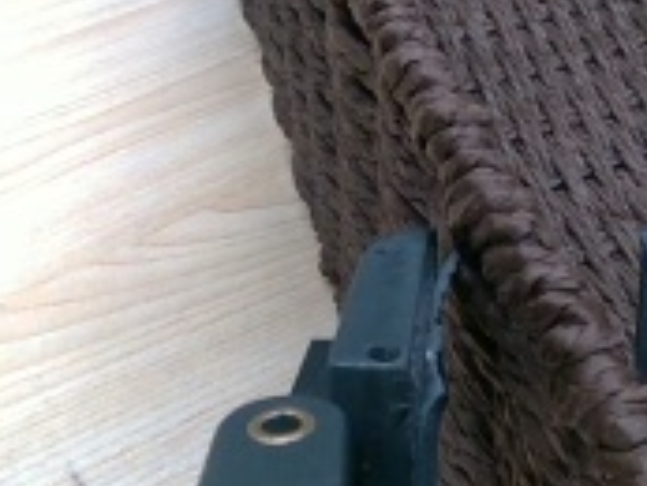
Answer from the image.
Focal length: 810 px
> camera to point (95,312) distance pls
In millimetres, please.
237 mm.
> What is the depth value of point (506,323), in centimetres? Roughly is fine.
9 cm.
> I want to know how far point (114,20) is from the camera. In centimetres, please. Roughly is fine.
32 cm.
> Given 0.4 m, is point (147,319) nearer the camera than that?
Yes.
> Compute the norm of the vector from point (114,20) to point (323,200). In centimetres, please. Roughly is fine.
14 cm.
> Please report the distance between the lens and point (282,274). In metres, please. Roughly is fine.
0.24 m.
